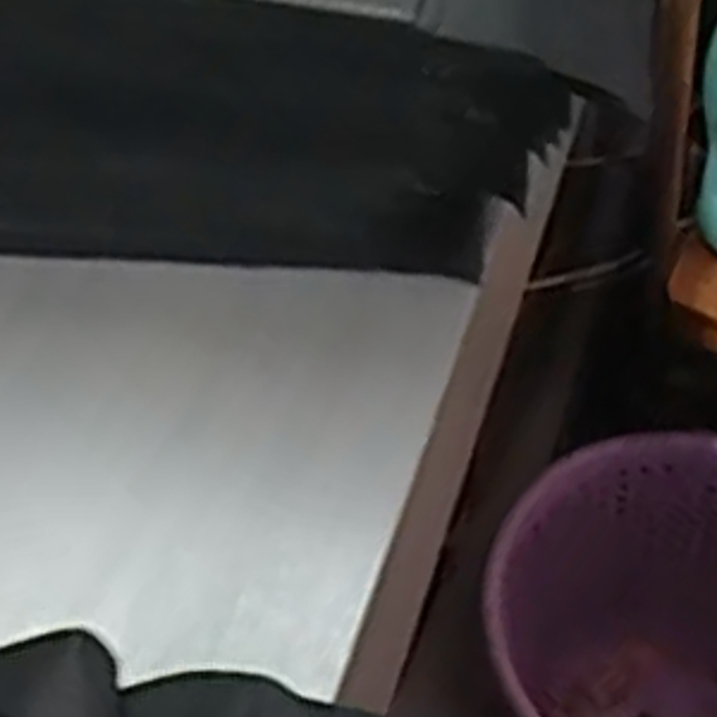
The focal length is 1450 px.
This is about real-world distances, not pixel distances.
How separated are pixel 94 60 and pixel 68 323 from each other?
12.5 centimetres

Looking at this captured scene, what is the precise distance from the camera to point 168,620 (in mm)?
497

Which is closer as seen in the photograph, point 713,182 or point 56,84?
point 56,84

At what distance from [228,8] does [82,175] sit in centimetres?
10.9

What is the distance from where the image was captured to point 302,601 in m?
0.496

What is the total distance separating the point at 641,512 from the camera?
43.56 inches

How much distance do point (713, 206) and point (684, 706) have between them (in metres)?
0.463

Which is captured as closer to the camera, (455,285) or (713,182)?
(455,285)

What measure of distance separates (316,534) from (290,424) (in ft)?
0.149

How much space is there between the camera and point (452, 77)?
0.451m

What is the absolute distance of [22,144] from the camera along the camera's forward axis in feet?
1.703

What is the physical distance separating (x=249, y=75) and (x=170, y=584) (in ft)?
0.574

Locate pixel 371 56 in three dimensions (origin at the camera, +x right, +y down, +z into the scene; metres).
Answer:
(0.004, -0.095, 0.451)

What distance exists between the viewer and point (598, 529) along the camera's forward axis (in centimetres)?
113.0

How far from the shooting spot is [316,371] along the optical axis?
54.2 cm

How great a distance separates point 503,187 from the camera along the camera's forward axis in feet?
1.668

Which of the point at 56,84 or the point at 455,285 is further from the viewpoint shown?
the point at 455,285

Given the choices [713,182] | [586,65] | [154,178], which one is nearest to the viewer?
[586,65]

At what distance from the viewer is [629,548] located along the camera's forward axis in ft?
3.724

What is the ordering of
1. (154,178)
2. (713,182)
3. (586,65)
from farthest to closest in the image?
1. (713,182)
2. (154,178)
3. (586,65)

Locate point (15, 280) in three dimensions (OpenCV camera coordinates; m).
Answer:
(-0.135, -0.031, 0.582)

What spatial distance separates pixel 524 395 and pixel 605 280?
145 mm

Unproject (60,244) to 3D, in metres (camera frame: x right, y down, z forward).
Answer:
(-0.115, -0.045, 0.573)
